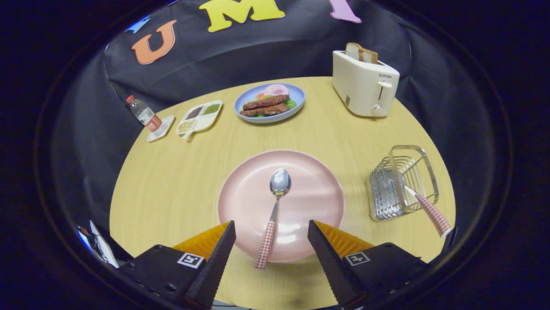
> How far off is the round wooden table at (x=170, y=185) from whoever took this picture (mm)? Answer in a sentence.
The z-distance from the camera to the round wooden table at (x=170, y=185) is 280 mm.
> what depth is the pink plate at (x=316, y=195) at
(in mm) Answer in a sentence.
The pink plate at (x=316, y=195) lies at roughly 217 mm from the camera.
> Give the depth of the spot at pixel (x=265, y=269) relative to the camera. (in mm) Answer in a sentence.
In this image, the depth of the spot at pixel (x=265, y=269) is roughly 153 mm.
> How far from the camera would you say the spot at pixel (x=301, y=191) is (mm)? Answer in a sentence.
The camera is separated from the spot at pixel (x=301, y=191) by 226 mm.
